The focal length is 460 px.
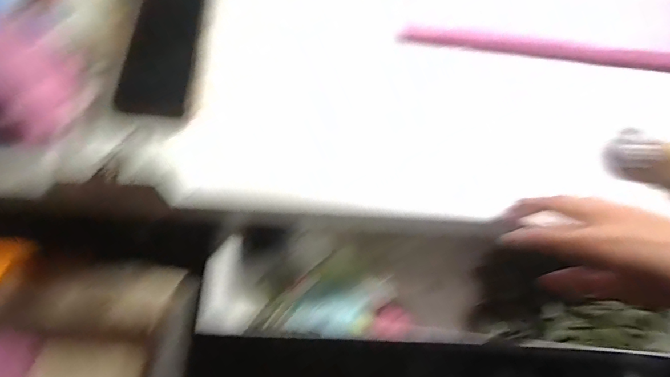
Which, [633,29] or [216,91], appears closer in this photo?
[216,91]

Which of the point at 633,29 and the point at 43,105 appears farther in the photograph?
the point at 633,29

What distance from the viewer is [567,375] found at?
0.45 m

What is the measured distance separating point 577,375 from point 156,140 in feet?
1.51

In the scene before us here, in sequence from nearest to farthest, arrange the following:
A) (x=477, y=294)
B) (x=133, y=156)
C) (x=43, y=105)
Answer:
(x=133, y=156), (x=43, y=105), (x=477, y=294)

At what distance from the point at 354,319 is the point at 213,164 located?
0.19 meters

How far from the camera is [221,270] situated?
1.362 ft

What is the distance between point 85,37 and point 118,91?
0.08 metres

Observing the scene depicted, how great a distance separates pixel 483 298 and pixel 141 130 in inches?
13.87

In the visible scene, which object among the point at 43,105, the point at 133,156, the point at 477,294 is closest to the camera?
the point at 133,156

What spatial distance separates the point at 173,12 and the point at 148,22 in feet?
0.09

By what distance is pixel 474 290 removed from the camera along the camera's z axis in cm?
46.0

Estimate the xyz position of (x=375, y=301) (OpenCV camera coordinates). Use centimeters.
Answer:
(4.0, 11.0, 43.5)

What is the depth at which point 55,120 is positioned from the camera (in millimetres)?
413

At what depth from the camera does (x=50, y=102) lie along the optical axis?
0.41 m

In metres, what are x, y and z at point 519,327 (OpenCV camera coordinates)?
(0.179, 0.134, 0.428)

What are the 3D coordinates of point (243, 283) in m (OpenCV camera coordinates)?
(-0.085, 0.089, 0.428)

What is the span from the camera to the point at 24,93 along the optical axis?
0.40 meters

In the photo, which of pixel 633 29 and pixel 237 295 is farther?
pixel 633 29

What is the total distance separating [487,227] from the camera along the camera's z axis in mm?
382

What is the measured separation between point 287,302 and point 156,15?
0.29 meters

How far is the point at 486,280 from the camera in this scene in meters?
0.46

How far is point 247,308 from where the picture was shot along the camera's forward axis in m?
0.43
